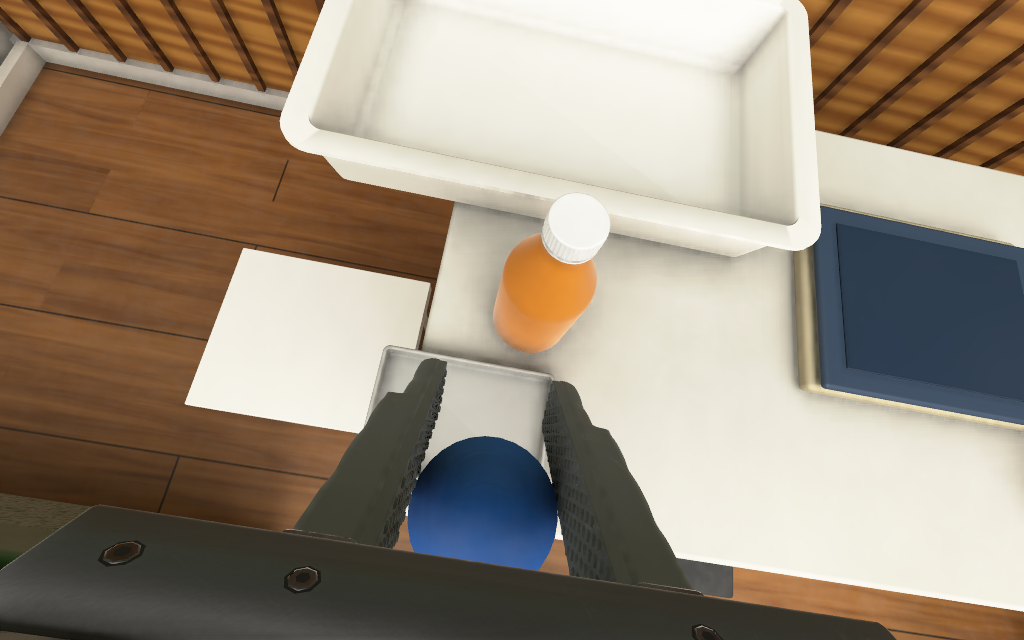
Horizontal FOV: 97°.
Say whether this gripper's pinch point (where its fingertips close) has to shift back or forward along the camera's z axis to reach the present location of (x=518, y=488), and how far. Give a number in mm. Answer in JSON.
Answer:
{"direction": "back", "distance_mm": 64}

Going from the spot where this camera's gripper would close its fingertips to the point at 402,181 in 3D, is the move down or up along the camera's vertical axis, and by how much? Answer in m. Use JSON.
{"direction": "up", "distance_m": 0.145}

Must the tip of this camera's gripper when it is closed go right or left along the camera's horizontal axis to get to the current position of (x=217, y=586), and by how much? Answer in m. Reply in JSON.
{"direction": "left", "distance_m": 0.031}

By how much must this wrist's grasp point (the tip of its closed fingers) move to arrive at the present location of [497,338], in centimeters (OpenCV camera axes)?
(-0.4, -1.9, 15.6)

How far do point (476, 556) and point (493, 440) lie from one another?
3.5 centimetres

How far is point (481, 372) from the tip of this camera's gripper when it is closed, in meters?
0.14

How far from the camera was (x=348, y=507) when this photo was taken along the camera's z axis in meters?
0.09

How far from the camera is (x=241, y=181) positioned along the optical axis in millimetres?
1291

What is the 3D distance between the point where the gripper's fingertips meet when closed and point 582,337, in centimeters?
17.8

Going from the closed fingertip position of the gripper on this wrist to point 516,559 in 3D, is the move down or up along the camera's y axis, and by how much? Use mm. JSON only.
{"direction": "down", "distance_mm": 38}

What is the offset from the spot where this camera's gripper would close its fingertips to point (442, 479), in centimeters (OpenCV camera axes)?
(-1.4, 1.6, -6.3)

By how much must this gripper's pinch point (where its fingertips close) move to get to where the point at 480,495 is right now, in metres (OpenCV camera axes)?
(-0.002, 0.020, -0.065)

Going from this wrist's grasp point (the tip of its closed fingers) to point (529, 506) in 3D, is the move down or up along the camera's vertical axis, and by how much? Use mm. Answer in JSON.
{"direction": "down", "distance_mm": 24}

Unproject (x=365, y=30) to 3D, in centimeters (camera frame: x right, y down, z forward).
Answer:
(-12.4, -24.4, 38.3)

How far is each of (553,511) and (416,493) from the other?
44 mm

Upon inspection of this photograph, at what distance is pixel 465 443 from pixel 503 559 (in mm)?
36

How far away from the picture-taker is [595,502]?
11.5 cm

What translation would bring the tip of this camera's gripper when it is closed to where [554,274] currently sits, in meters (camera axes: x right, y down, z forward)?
(0.031, -0.059, 0.041)

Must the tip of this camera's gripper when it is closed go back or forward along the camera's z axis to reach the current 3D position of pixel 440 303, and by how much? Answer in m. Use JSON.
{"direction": "forward", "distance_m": 0.159}

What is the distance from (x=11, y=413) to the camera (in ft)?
3.46
